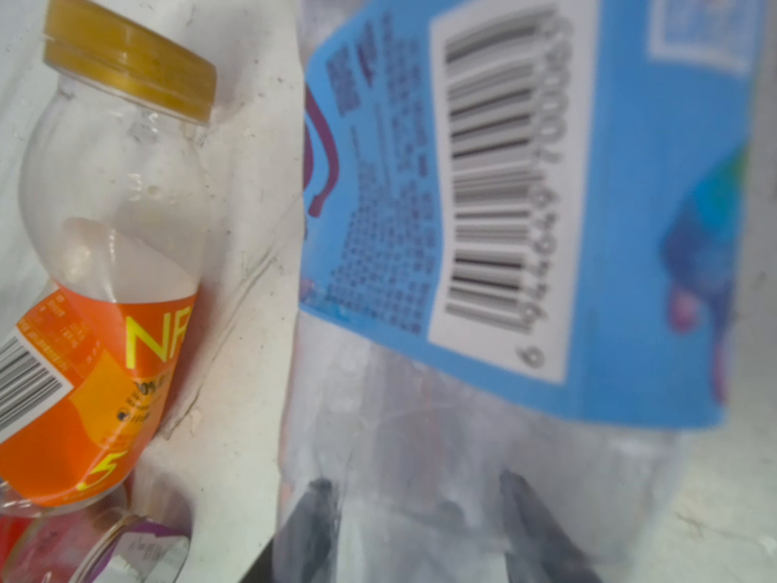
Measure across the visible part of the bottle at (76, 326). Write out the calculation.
Real size ≈ 14.8 cm
Edges: (27, 516), (153, 32)
Apparent size = sqrt((153 - 27)^2 + (516 - 32)^2) = 500 px
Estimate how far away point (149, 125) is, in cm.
10.6
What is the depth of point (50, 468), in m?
0.11
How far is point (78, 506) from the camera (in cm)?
11.9
